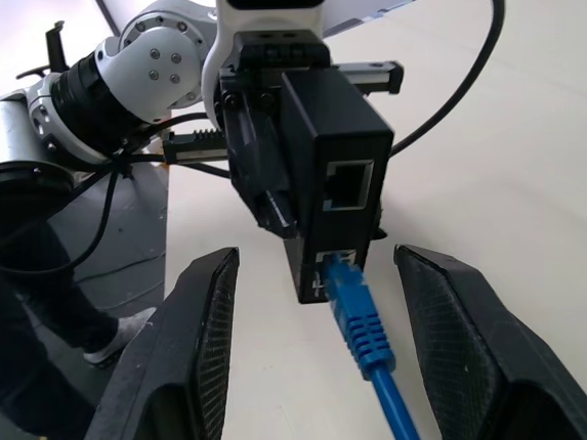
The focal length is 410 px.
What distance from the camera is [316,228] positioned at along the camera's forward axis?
0.351 feet

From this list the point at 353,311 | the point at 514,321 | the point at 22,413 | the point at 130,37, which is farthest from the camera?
the point at 22,413

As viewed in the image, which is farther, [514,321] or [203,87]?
[203,87]

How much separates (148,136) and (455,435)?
240mm

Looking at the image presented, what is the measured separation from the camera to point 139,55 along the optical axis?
0.213 metres

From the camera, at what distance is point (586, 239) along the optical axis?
23.9 cm

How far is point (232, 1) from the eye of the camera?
0.495ft

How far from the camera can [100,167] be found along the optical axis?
0.851 feet

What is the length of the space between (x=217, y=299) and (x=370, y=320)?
36mm

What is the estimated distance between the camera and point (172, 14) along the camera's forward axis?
0.693 feet

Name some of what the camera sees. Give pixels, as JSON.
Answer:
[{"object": "blue Ethernet cable", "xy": [359, 320]}]

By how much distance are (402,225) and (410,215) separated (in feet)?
0.039

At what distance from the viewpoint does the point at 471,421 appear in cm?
6.6

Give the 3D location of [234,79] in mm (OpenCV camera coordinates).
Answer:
(-22, -52, 148)

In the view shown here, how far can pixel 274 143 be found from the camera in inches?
4.86

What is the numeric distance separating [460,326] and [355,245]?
0.046 m

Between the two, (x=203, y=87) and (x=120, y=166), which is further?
(x=120, y=166)

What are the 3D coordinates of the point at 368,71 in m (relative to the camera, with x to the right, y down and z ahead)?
(0.033, -0.066, 0.180)
